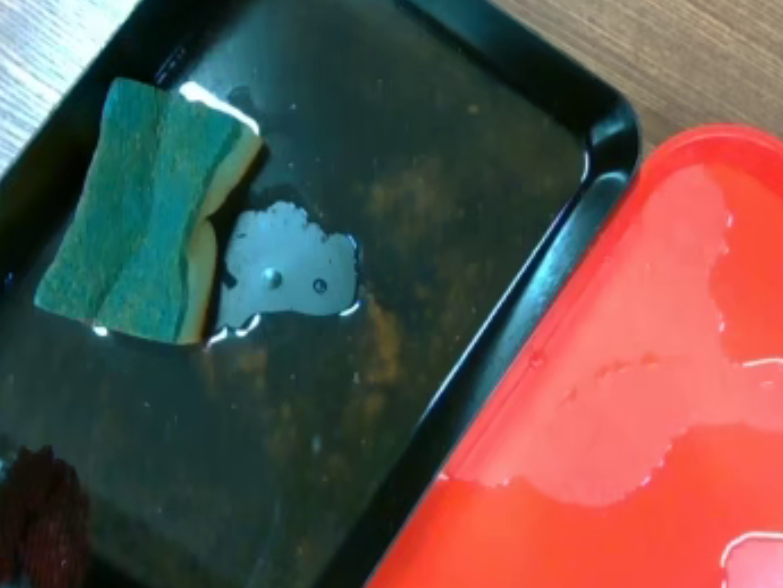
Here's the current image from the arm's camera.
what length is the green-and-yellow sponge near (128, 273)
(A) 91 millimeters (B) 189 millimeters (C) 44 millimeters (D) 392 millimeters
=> (A) 91 millimeters
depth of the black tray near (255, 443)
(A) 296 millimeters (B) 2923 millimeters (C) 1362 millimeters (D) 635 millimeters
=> (A) 296 millimeters
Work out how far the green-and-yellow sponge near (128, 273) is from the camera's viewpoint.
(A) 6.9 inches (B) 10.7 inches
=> (B) 10.7 inches
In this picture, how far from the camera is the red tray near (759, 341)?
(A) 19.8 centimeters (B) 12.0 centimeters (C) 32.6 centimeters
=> (C) 32.6 centimeters
